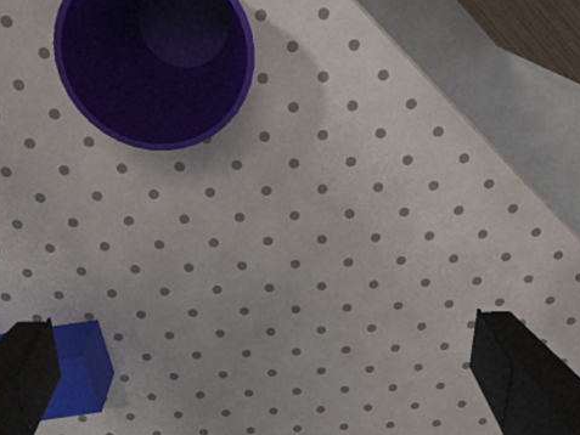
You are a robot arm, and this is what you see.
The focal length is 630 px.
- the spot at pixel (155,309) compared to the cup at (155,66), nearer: the cup at (155,66)
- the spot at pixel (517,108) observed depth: 135 cm
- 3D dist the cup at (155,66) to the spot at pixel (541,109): 119 cm
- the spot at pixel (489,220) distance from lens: 42 cm
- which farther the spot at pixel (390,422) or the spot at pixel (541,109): the spot at pixel (541,109)
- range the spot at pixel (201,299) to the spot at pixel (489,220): 20 cm
